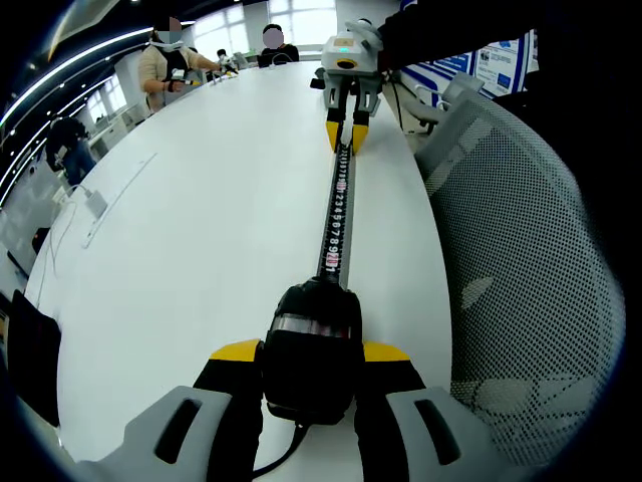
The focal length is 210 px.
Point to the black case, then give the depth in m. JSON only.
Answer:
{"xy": [311, 346], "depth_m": 0.083}

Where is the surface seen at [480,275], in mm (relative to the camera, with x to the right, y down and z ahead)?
(172, 32, 172)

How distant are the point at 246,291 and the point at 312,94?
616 millimetres

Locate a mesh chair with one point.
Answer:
(522, 261)

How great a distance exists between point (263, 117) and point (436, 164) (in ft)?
1.300

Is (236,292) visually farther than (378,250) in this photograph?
No

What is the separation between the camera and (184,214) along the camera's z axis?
0.257m

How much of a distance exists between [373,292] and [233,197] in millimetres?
213

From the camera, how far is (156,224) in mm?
250

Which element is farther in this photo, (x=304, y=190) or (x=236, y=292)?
(x=304, y=190)

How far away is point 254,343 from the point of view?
0.320 ft

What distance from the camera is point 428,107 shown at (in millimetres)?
1342

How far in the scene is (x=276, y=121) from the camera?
41.5 cm

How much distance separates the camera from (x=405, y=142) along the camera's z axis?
13.47 inches

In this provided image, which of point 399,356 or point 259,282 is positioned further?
point 259,282

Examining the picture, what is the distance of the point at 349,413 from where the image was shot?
123 millimetres

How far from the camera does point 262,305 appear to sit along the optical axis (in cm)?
18.3

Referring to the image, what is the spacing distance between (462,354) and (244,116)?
24.84 inches

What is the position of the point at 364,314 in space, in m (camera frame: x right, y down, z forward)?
(0.042, 0.060, 0.175)
